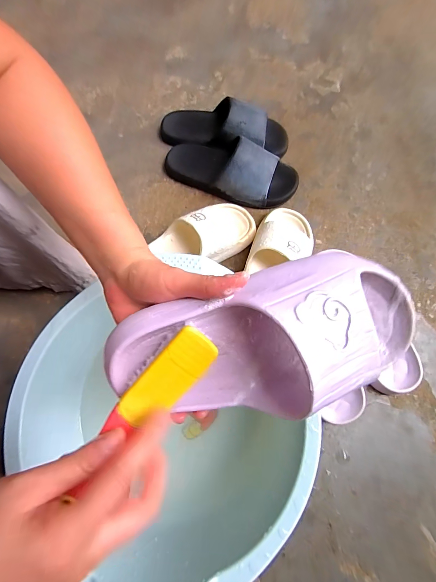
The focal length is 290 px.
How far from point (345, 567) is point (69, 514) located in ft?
1.46

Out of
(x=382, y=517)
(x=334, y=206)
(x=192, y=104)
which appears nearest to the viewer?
(x=382, y=517)

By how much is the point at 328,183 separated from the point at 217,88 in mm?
348

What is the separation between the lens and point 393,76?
66.1 cm

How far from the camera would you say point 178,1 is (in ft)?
2.55

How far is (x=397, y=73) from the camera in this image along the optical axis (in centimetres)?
66.2

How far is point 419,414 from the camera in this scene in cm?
45.9

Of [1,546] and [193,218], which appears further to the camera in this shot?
[193,218]

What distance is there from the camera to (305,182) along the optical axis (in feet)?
1.96

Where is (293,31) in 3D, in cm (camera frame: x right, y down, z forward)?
(18.8, -64.2, 71.9)

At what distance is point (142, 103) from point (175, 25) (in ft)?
0.93

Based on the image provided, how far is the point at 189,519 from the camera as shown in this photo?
366 millimetres

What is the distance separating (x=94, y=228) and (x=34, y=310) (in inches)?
14.34

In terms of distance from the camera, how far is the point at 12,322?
52.1cm

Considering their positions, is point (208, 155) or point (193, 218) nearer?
point (193, 218)

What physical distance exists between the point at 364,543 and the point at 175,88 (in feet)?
3.04

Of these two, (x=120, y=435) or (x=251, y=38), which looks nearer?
(x=120, y=435)

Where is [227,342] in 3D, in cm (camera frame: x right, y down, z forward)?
(0.8, 4.3, 24.3)

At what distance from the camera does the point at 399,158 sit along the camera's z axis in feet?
2.02

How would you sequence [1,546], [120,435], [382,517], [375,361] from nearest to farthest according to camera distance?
[1,546], [120,435], [375,361], [382,517]

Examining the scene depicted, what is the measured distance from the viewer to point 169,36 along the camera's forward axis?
727 millimetres

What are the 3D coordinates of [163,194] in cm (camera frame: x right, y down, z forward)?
(-11.1, -19.8, 59.4)

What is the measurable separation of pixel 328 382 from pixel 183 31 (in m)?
0.92
